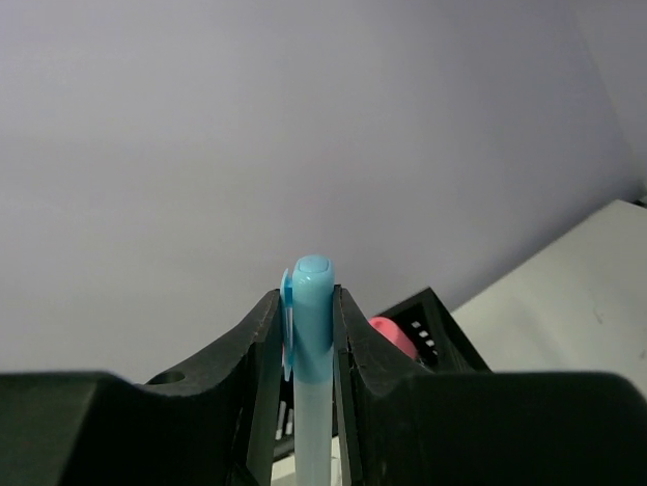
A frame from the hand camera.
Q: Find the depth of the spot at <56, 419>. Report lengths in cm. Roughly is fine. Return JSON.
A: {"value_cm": 3}
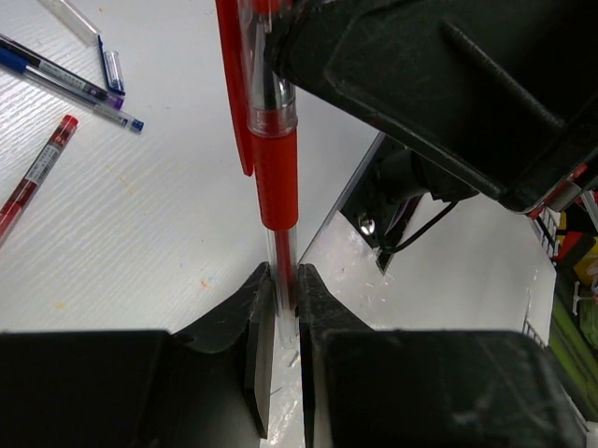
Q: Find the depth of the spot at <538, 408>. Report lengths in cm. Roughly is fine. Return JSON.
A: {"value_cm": 3}
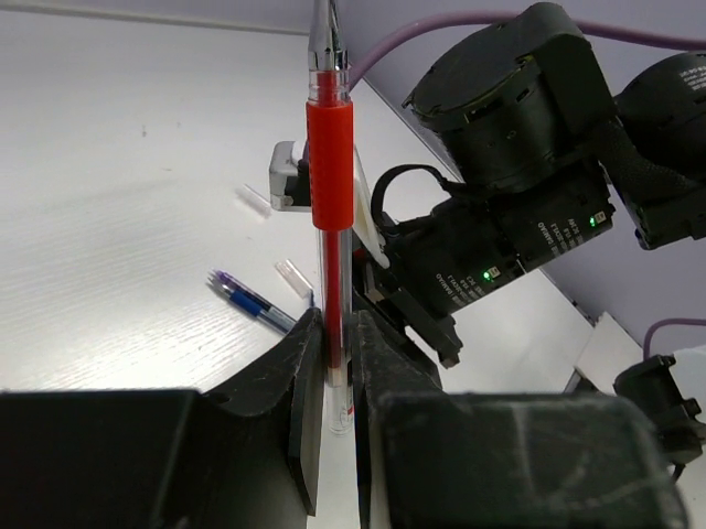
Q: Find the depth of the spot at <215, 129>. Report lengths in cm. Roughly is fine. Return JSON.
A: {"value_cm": 51}
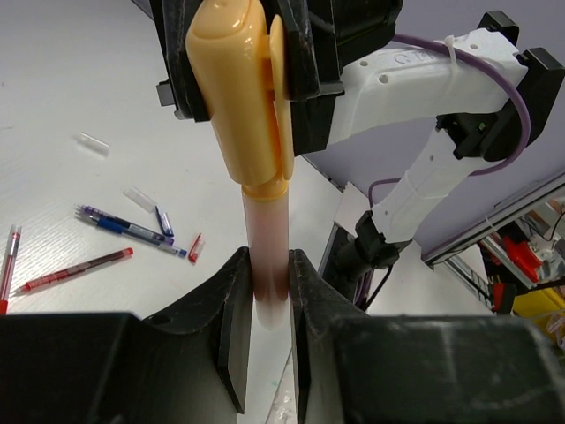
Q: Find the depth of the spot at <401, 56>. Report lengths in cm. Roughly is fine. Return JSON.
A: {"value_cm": 28}
